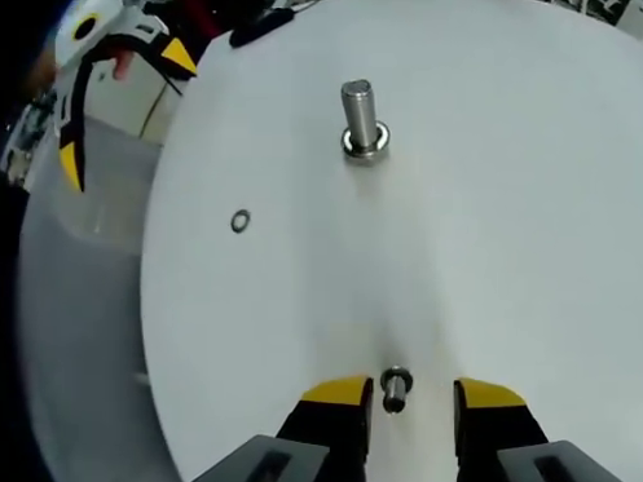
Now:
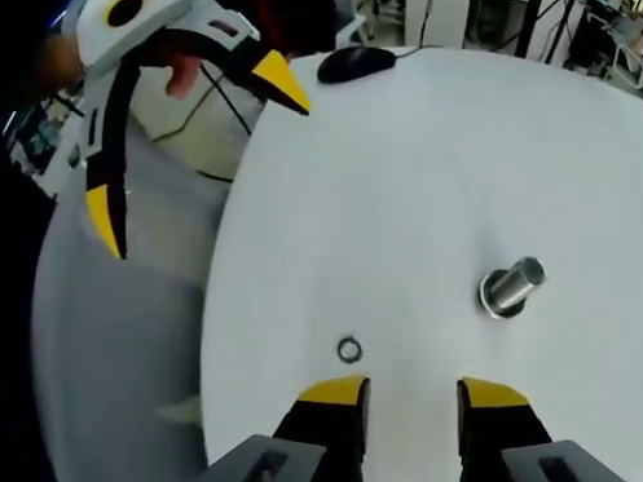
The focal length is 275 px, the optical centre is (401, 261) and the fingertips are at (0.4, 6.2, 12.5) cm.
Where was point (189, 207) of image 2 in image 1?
[141, 176]
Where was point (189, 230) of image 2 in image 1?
[138, 199]
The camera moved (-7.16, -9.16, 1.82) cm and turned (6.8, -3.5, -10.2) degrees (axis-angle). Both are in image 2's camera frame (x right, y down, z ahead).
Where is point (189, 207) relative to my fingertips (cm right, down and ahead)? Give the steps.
Match in image 1: (141, 176)
Lens distortion: too large to triangulate
Depth by eye ≈ 20.8 cm
Right of the camera ≈ -21.0 cm
Down from the camera ≈ -5.4 cm
Offset = (right, down, depth) - fingertips = (-21.0, -5.4, 20.8) - (0.4, 6.2, 12.5) = (-21.4, -11.6, 8.3) cm
Between the fingers? no
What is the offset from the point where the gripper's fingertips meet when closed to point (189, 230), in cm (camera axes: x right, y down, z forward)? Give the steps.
Match in image 1: (138, 199)
Lens distortion: too large to triangulate
Depth by eye ≈ 21.0 cm
Right of the camera ≈ -20.9 cm
Down from the camera ≈ -3.1 cm
Offset = (right, down, depth) - fingertips = (-20.9, -3.1, 21.0) - (0.4, 6.2, 12.5) = (-21.3, -9.3, 8.5) cm
Between the fingers? no
